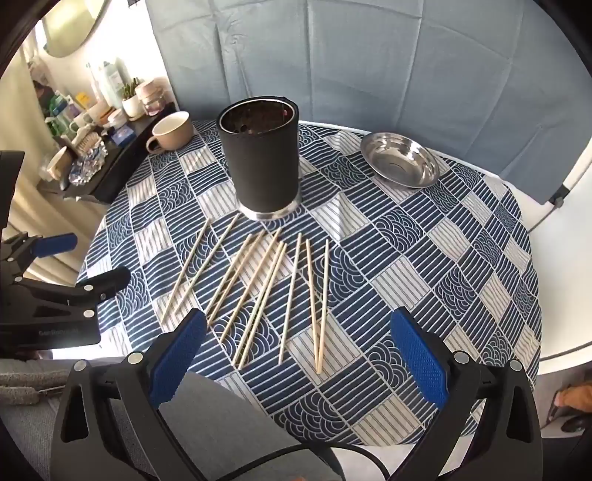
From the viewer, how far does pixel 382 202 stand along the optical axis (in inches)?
15.02

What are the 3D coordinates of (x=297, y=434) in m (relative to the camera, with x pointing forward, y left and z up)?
(0.215, -0.003, -0.239)

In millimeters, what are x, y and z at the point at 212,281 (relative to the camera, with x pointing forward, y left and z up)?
(318, 123, -53)

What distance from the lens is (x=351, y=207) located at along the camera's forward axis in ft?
1.23

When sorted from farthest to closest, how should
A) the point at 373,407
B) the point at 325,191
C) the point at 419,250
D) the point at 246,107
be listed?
the point at 325,191
the point at 419,250
the point at 246,107
the point at 373,407

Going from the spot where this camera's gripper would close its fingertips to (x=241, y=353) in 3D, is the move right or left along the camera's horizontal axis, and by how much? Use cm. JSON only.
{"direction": "left", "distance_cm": 7.2}

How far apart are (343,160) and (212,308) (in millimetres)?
360

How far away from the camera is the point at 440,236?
0.35 metres

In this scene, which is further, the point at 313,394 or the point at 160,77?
the point at 160,77

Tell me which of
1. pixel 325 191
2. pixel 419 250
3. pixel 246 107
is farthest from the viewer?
pixel 325 191

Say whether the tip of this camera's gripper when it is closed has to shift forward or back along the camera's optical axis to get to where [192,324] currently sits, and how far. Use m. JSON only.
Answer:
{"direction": "back", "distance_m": 0.035}

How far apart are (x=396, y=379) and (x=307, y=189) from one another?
336 mm

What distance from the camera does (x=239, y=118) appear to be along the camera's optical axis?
0.28m

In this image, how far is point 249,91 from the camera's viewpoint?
439 millimetres

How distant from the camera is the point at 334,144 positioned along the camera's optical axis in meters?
0.46

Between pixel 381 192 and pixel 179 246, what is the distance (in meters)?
0.37

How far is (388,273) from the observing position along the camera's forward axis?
0.32m

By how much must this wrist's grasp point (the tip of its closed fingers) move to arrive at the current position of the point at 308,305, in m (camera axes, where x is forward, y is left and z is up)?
(0.172, -0.016, -0.044)

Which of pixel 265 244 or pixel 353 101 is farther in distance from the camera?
pixel 353 101

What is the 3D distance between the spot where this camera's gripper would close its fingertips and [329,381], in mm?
187

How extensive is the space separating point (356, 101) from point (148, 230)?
1.628 ft

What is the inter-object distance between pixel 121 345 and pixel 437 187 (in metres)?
0.66

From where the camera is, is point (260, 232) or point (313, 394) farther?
point (260, 232)

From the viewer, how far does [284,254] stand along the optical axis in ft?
1.10

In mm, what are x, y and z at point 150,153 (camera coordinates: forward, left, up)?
(472, 378, 242)

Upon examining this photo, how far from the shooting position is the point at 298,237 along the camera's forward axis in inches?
13.58

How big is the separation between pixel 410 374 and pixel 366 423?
0.09m
